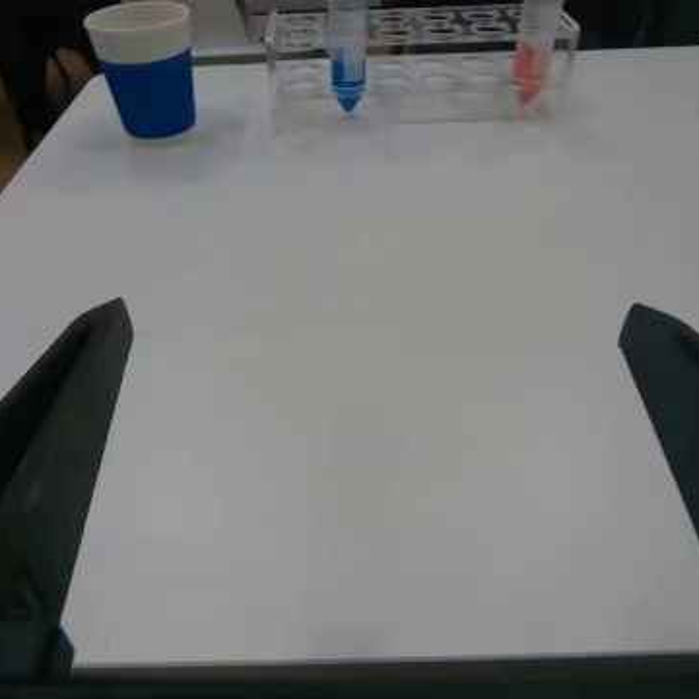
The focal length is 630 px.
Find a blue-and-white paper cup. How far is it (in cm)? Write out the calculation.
Location: (158, 59)
Edges: (103, 73), (190, 67)
Size in pixels = sqrt((190 - 103)^2 + (73 - 67)^2) = 87 px
Physical size ≈ 6.4 cm
Depth = focal length * physical size / size in pixels = 630 * 6.4 / 87 = 46.3 cm
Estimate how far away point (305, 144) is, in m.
0.50
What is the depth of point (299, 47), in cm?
53.4
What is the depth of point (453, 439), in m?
0.28
